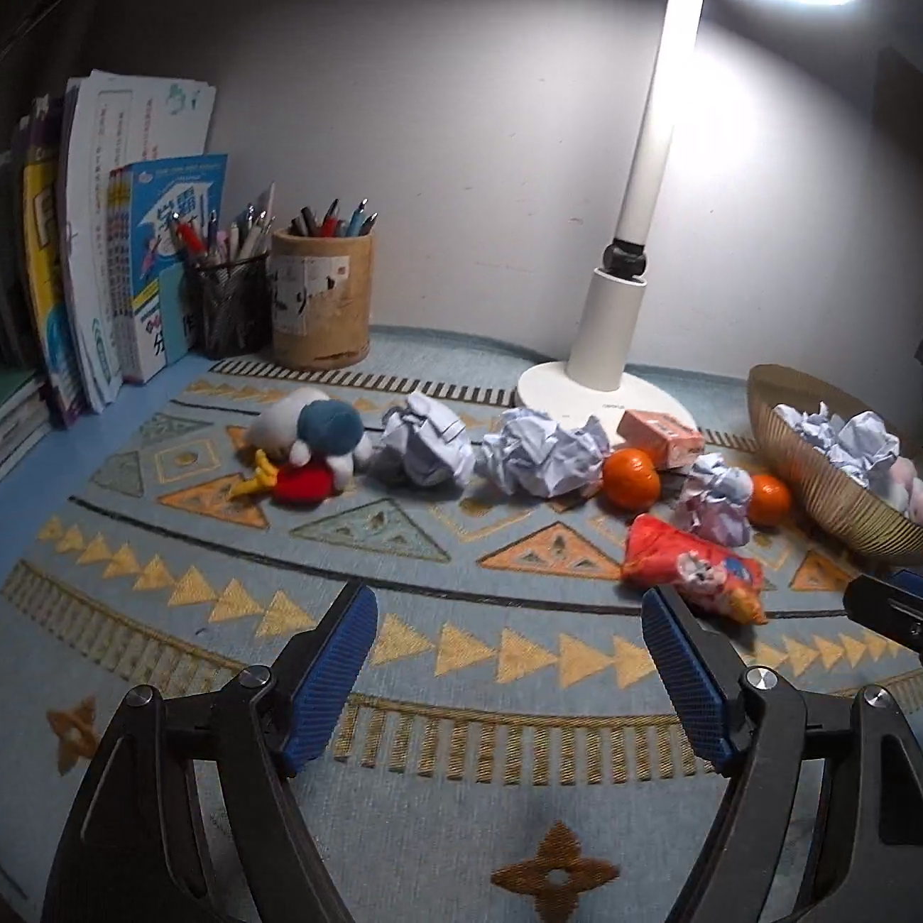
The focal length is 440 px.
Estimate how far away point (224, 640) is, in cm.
15.2
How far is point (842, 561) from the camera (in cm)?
26.0
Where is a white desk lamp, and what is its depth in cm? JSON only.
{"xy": [583, 385], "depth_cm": 37.0}
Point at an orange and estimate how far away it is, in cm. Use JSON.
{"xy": [631, 485], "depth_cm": 25.2}
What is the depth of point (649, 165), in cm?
26.0
